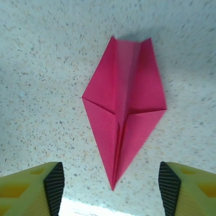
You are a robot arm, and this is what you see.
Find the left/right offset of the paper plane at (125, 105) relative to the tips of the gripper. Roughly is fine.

2 cm to the right

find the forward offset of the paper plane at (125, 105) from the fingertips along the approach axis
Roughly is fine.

Approximately 15 cm

